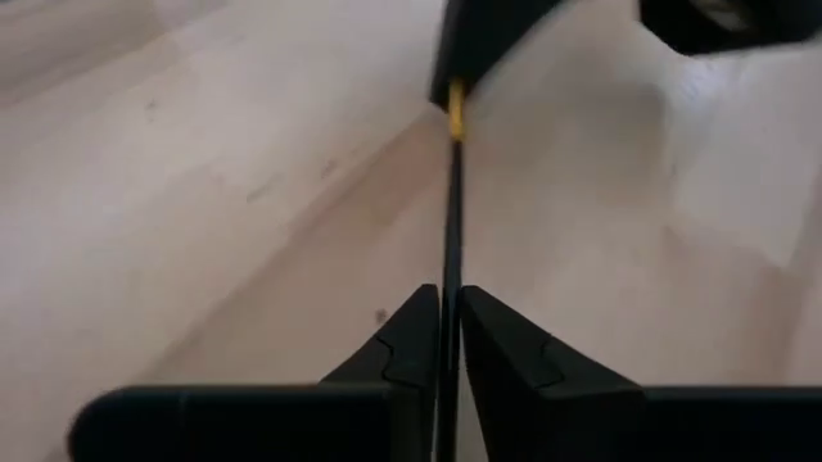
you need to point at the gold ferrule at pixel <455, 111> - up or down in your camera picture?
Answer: Direction: up.
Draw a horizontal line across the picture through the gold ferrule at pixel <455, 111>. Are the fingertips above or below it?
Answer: In the picture, the fingertips are below the gold ferrule at pixel <455, 111>.
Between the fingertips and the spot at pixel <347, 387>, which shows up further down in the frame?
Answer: The spot at pixel <347, 387> is further down in the frame.
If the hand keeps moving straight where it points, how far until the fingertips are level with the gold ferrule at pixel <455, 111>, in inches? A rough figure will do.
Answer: Close to 2 inches.
